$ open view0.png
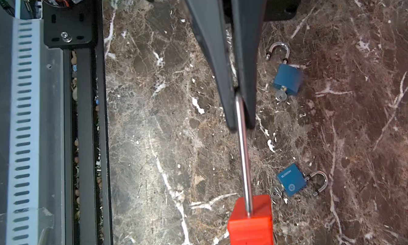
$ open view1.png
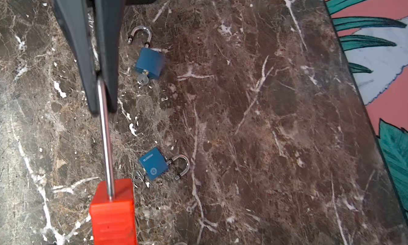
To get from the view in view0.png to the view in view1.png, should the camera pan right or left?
right
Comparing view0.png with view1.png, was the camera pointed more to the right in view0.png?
no
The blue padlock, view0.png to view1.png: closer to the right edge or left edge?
left edge
